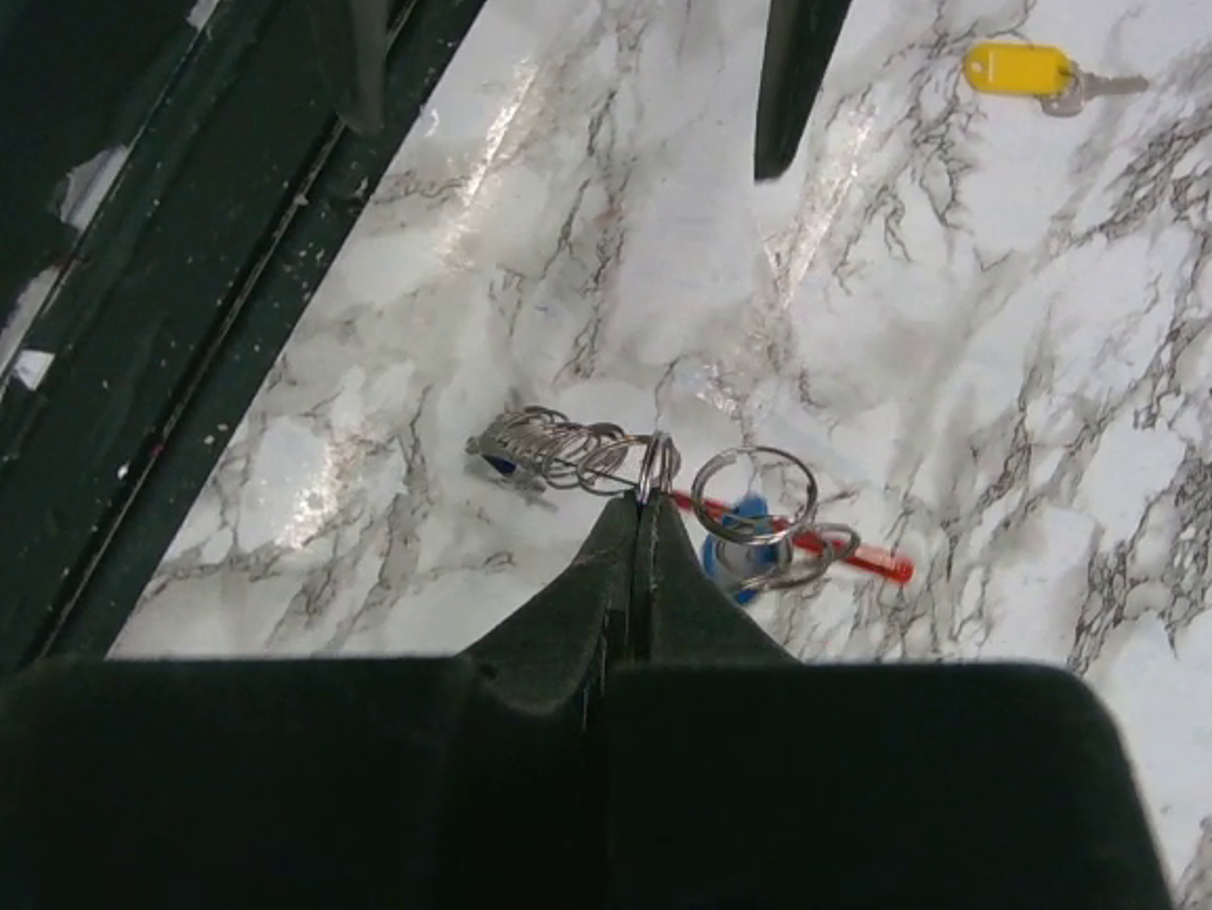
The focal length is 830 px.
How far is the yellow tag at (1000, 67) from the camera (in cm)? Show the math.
Real size ~ 5.0 cm
Endpoints: (962, 65), (1069, 73)
Apparent size = sqrt((1069 - 962)**2 + (73 - 65)**2) = 107 px
Distance = focal length * real size / apparent size = 830 * 5.0 / 107 = 38.8 cm
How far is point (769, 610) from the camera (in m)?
0.365
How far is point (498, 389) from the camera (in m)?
0.353
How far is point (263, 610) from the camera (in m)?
0.344
